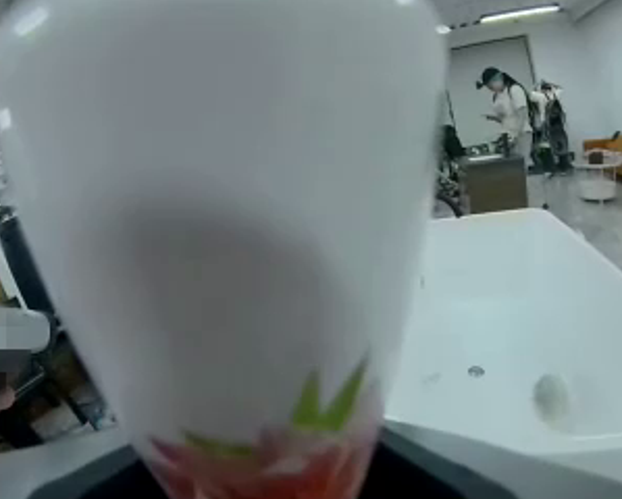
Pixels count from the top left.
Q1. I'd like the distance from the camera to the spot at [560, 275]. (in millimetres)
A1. 1232

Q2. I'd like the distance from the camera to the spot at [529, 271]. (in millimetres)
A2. 1533

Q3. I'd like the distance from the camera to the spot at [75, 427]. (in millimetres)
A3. 1382

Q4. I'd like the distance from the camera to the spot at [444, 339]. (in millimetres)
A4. 1422

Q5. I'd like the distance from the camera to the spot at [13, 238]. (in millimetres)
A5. 1772

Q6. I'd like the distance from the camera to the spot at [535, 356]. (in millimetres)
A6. 1117

